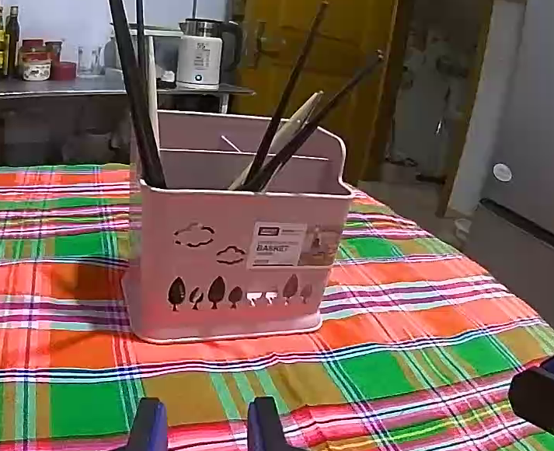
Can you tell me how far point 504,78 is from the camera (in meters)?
2.80

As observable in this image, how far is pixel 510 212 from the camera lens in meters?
1.24

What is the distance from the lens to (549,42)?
3.527ft

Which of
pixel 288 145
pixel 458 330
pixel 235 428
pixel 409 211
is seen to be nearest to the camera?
pixel 235 428

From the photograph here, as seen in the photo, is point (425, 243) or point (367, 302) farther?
point (425, 243)

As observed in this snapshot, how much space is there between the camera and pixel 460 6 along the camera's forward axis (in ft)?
10.85

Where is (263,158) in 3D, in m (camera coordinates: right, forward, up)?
(-0.008, 0.308, 0.043)

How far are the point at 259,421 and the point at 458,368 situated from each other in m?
0.29

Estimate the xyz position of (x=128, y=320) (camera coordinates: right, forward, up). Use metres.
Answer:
(-0.106, 0.327, -0.068)

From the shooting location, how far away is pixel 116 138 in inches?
67.69

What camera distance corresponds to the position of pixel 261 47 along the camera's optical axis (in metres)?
1.73

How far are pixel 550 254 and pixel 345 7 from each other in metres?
1.34

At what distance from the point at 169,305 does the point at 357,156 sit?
84.18 inches

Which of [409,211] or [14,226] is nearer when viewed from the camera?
[14,226]

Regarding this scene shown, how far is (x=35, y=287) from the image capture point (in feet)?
1.08

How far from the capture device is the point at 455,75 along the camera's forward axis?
3.89 m

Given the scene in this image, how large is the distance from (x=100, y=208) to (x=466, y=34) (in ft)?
12.24

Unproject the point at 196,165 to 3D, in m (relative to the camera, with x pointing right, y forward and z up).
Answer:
(-0.054, 0.323, 0.042)

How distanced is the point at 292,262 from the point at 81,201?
27.1cm

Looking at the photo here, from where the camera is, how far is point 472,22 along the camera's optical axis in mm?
3298

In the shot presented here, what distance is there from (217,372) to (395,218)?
0.40m

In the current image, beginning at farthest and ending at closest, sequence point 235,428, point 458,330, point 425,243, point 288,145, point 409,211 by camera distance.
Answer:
point 409,211
point 425,243
point 458,330
point 288,145
point 235,428

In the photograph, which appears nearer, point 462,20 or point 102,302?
point 102,302
